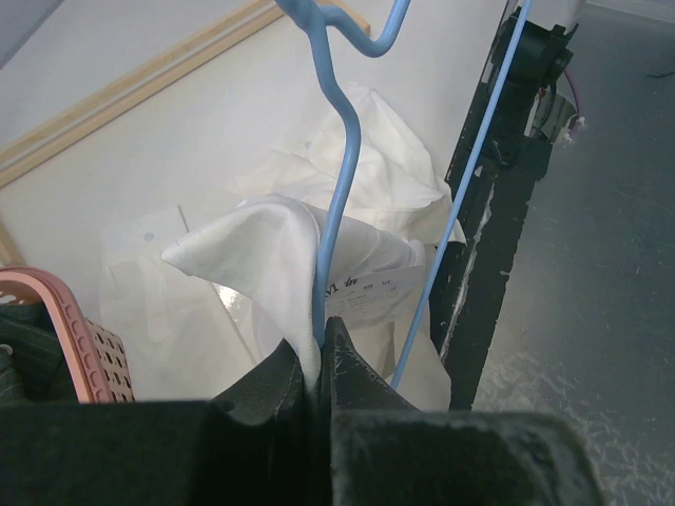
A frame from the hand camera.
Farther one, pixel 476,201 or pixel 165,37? pixel 165,37
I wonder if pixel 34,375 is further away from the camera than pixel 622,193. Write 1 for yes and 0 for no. 0
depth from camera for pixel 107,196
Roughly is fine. about 551 mm
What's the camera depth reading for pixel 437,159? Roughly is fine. about 568 mm
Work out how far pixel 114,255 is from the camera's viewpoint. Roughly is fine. about 518 mm
